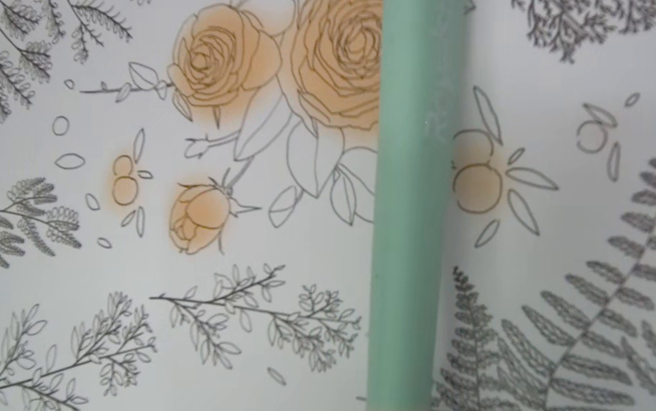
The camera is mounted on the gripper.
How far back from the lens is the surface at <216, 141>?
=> 13.2 centimeters
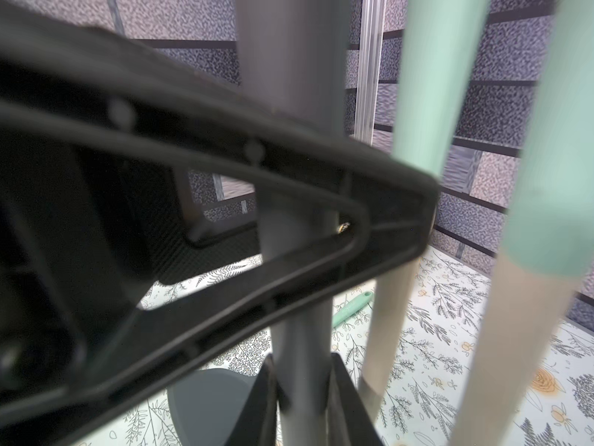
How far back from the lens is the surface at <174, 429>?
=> 27.7 centimeters
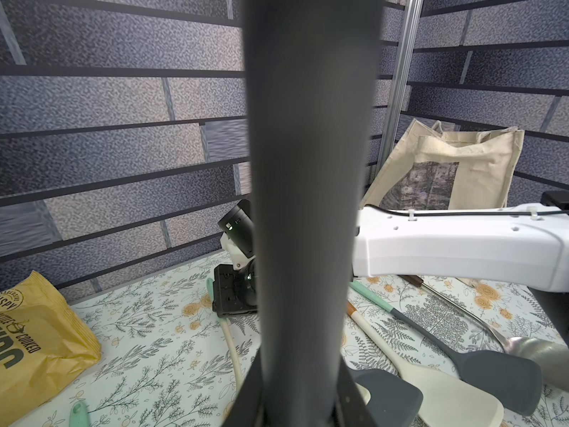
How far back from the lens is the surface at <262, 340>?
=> 5.8 centimeters
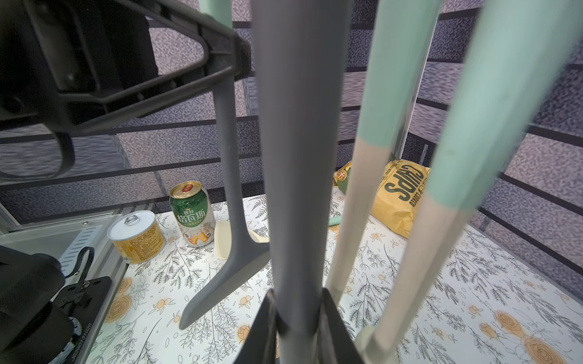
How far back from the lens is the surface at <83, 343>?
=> 28.2 centimeters
